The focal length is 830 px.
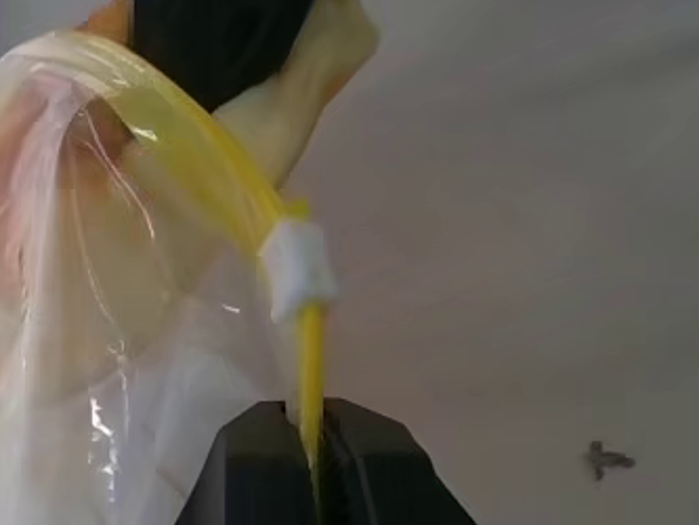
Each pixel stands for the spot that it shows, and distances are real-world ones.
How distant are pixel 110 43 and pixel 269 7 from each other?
2.8 cm

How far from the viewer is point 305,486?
0.074 metres

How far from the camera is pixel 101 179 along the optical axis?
0.460ft

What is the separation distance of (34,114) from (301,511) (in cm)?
10.0

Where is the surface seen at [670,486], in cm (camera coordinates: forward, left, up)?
(14.8, -5.5, -3.9)

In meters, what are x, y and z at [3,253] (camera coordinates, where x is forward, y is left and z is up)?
(0.153, 0.066, 0.002)

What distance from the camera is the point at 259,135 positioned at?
14.5cm

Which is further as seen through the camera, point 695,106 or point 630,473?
point 695,106

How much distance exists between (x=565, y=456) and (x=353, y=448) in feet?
0.304

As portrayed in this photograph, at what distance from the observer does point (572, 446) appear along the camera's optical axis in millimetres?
161

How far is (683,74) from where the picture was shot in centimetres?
19.6

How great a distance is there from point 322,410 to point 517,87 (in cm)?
15.1

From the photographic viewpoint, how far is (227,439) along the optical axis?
0.080 meters

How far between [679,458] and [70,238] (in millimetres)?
113

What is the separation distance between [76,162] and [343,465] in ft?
0.278

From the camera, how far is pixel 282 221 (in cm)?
9.6

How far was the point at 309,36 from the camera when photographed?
0.529 ft

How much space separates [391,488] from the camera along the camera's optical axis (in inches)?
2.88

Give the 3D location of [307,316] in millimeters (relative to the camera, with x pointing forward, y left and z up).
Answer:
(91, 5, -6)
